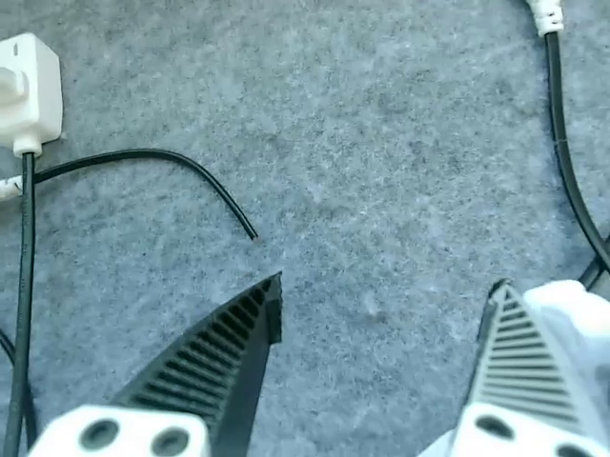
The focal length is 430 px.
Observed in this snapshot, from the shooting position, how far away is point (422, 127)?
185 mm

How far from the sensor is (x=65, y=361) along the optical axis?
0.186 meters

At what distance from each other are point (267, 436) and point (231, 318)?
8.6cm

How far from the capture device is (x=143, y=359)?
182mm

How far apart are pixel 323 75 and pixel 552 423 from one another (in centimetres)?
16.1

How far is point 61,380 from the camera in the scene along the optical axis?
0.605ft

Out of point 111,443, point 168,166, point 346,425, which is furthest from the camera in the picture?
point 168,166

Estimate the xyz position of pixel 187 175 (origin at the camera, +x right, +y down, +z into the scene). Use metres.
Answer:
(-0.053, -0.024, 0.194)

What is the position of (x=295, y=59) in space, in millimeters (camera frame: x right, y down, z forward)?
(-4, -77, 196)

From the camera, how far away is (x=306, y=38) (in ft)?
0.648

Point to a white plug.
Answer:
(29, 90)

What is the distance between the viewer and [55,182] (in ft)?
0.660

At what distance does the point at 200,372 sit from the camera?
0.091m

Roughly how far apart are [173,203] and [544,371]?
6.12 inches

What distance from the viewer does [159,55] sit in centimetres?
20.6

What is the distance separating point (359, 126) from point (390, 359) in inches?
3.86

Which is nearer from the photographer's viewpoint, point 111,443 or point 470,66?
point 111,443

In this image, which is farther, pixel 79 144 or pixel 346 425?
pixel 79 144
